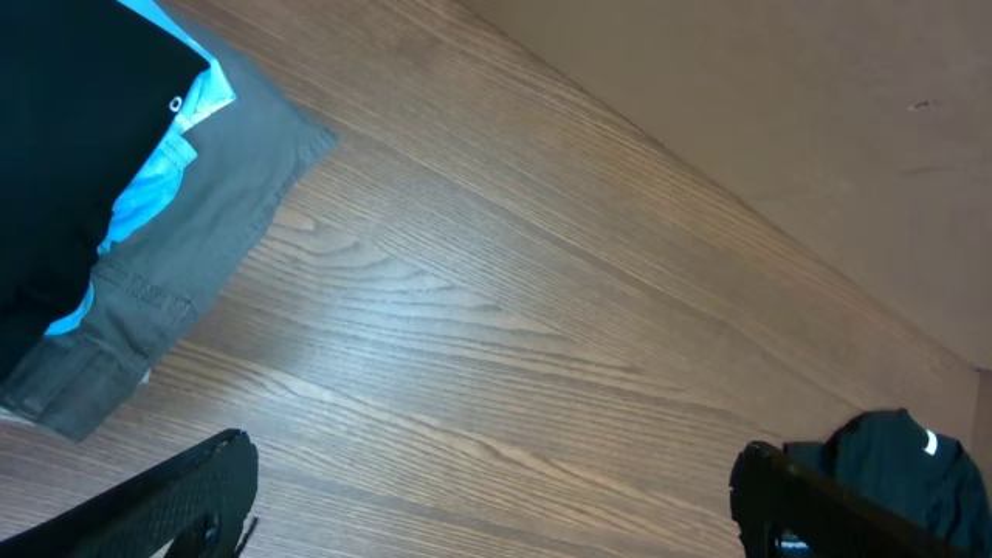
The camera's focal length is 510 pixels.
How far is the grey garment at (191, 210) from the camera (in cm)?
31.7
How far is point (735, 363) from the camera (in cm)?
63.0
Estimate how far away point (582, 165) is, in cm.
54.0
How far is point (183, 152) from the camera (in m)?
0.314
